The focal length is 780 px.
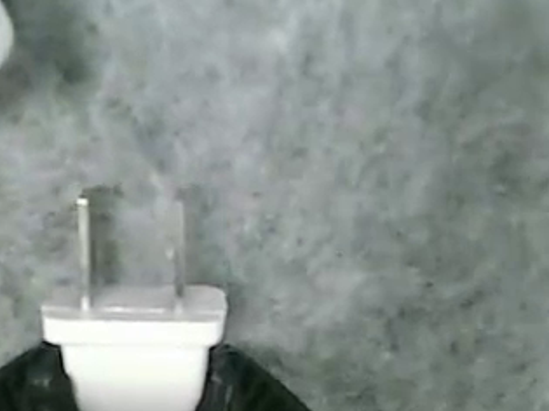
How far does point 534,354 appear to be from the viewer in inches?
4.85

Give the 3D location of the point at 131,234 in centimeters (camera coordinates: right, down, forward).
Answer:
(-1.9, 0.4, 10.4)

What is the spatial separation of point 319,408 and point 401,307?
20 mm

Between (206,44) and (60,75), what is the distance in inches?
0.73

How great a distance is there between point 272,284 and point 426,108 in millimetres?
31

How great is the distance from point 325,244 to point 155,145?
0.028m

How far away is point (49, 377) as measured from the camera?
0.100m

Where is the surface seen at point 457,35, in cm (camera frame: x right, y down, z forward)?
(2.3, -2.1, 10.4)

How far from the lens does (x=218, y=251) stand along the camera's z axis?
0.351 ft

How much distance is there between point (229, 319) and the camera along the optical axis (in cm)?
11.1

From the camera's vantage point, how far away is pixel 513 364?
0.404 ft

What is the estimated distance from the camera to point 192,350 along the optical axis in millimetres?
102

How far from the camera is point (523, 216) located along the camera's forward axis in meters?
0.115

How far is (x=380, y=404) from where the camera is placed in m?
0.121

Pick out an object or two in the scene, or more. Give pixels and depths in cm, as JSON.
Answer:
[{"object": "white two-prong plug", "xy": [135, 347], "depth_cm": 10.1}]
